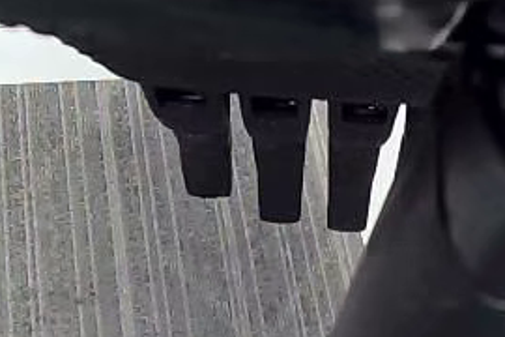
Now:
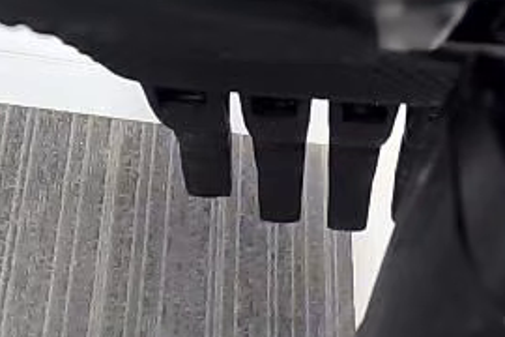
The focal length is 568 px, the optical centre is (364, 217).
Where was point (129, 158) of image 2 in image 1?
[119, 114]
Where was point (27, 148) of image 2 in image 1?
[23, 121]
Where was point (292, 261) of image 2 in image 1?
hidden
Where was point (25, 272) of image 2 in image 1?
[47, 232]
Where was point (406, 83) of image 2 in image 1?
on the gripper
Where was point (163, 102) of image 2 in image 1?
on the gripper
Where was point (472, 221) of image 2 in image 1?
on the gripper
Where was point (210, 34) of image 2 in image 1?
on the gripper
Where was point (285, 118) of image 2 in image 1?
on the gripper
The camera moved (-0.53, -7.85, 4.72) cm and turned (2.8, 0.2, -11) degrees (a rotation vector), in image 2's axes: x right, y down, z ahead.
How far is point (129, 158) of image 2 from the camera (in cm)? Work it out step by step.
Match in image 1: (119, 114)
Lens distortion: small
Without the rotation = (119, 114) rotated by (-2.8, -0.2, 11) degrees = (140, 98)
Disparity in y = 98 - 158 = -60 px
Pixels from centre = 98 - 217 = -119 px
Depth = (focal length · move down - pixels from centre · move ahead) / disparity = (568 · (-7.85) - (-119) · 4.72) / (-60) = (-4458.8 - (-561.68)) / (-60) = -3897.12 / (-60) = 65.0 cm
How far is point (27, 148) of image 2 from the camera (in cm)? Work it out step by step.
Match in image 1: (23, 121)
Lens distortion: small
Without the rotation = (23, 121) rotated by (-2.8, -0.2, 11) degrees = (45, 86)
Disparity in y = 86 - 148 = -62 px
Pixels from centre = 86 - 217 = -131 px
Depth = (focal length · move down - pixels from centre · move ahead) / disparity = (568 · (-7.85) - (-131) · 4.72) / (-62) = (-4458.8 - (-618.32)) / (-62) = -3840.48 / (-62) = 61.9 cm
